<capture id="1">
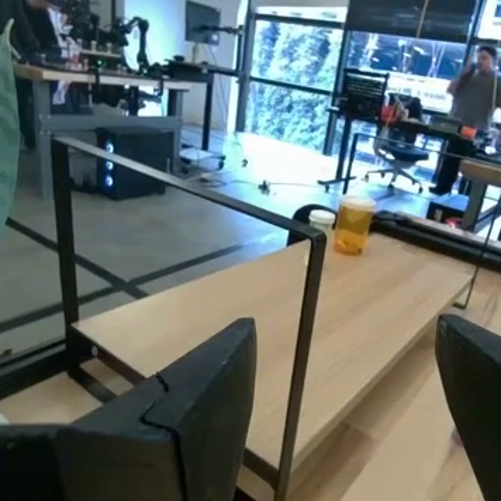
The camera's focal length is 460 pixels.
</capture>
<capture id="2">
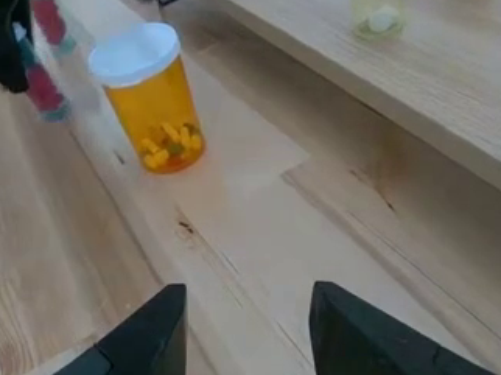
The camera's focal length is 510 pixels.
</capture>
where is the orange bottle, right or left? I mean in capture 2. left
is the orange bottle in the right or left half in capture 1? right
